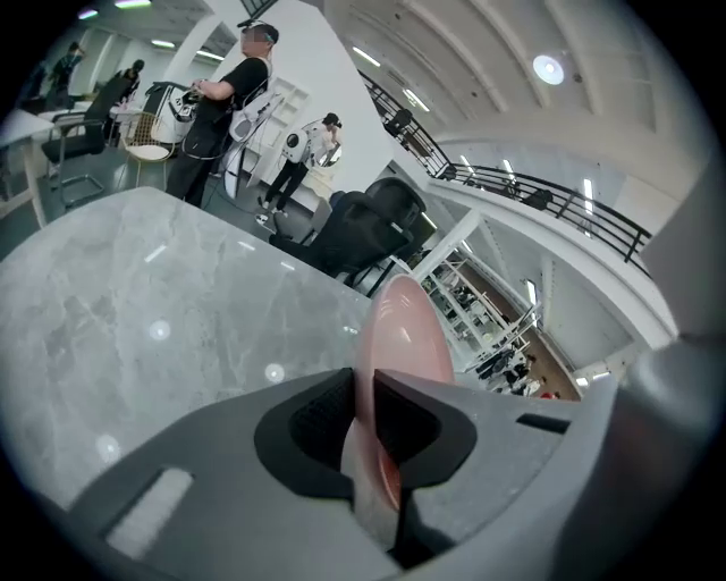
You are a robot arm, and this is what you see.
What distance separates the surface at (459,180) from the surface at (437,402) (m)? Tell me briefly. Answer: Looks like 5.50 m.
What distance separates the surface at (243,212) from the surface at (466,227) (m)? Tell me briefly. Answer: Looks like 3.84 m.
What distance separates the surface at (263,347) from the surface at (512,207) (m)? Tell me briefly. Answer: Looks like 3.69 m.
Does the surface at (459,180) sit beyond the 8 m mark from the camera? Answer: no
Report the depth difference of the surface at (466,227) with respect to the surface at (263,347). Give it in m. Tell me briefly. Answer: Around 2.80 m deeper.
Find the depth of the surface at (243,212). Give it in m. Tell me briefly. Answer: 1.80 m, roughly.
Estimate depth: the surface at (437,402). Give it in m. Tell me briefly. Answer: Estimated at 0.06 m.
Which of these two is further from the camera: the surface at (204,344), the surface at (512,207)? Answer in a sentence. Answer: The surface at (512,207) is more distant.
